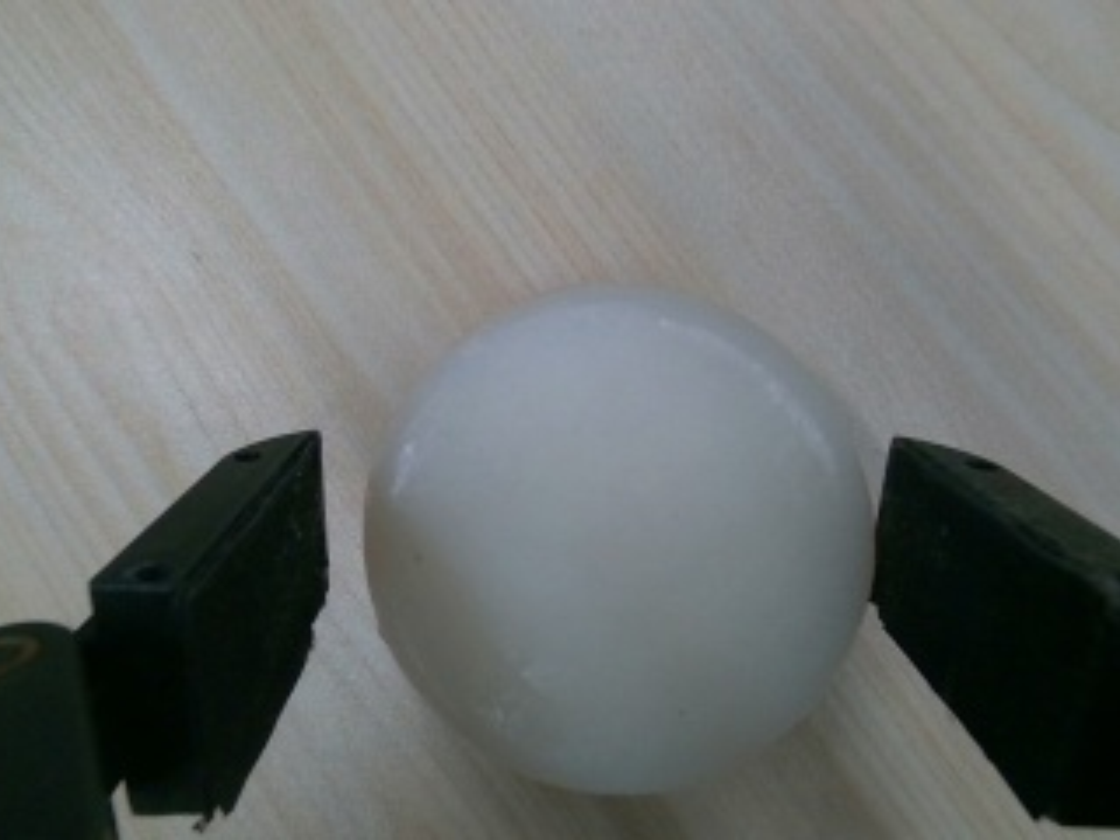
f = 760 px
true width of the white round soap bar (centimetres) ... 6.2
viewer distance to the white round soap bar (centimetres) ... 9.1
